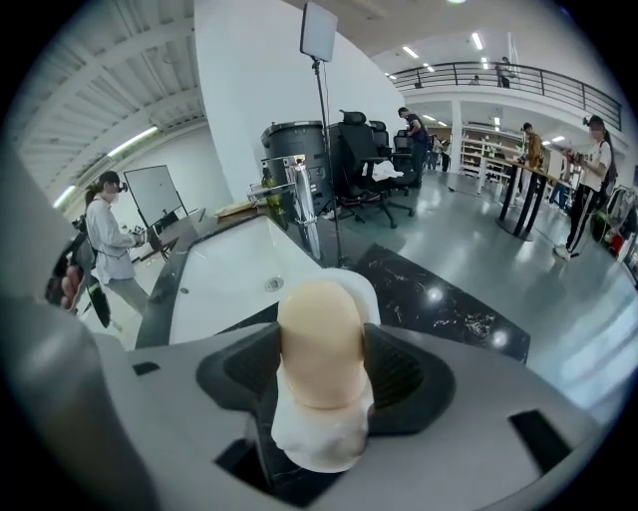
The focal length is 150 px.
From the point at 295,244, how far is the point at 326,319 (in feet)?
0.915

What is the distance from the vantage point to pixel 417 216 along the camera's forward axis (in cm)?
156.5

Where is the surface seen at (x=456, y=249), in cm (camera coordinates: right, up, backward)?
(120.8, 1.7, -106.0)

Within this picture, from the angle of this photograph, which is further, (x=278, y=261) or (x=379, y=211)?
(x=379, y=211)

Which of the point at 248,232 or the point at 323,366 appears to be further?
the point at 248,232

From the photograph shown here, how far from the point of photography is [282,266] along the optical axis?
0.517 meters

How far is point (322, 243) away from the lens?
1.102 feet

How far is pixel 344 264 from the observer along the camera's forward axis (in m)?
0.262

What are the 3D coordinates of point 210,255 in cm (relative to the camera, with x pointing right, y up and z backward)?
(-39.9, -1.5, -47.9)

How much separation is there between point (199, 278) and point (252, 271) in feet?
0.582

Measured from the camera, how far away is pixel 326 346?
3.48 inches

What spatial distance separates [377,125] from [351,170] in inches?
52.84

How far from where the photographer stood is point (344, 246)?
310mm

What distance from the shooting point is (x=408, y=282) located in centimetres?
20.3

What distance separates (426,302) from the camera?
0.561 feet

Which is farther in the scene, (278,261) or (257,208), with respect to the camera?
(257,208)

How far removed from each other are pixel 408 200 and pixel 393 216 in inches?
26.79
